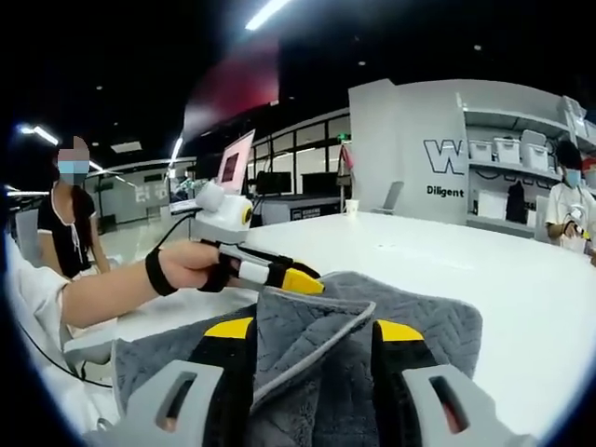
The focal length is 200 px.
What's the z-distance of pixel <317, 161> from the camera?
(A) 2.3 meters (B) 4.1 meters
B
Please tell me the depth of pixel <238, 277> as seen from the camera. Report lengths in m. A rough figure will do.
0.2 meters
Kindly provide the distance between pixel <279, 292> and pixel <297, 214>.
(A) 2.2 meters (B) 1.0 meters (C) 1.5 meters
A
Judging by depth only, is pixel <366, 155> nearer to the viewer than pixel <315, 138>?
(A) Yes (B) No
A
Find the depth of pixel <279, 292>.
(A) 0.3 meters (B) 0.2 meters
B
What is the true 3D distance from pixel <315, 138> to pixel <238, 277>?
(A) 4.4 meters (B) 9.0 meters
A
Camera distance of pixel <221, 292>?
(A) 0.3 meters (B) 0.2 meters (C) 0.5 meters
A
